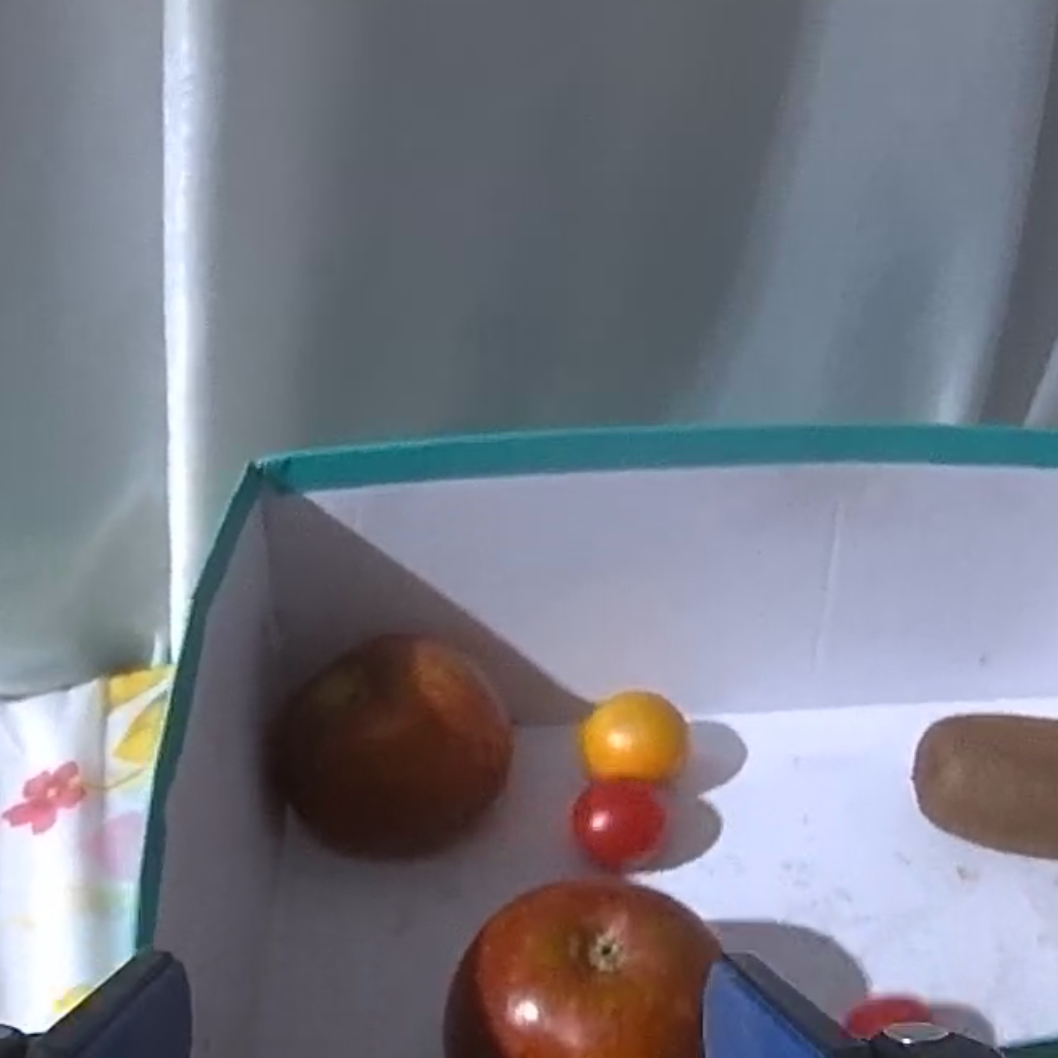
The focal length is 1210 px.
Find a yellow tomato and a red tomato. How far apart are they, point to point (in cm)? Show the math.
Yellow tomato: pixel (637, 732), depth ≈ 36.1 cm
Red tomato: pixel (616, 821), depth ≈ 33.9 cm
Difference across the image ≈ 2.6 cm
Depth difference = 36.1 − 33.9 = 2.2 cm
Total distance = √(difference across the image² + depth difference²) = √(2.6² + 2.2²) = 3.4 cm
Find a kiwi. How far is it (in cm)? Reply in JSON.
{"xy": [1026, 784], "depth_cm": 33.2}
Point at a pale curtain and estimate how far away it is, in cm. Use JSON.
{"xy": [440, 20], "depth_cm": 31.1}
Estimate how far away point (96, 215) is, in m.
0.330
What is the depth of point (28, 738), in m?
0.414
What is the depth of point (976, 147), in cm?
36.9
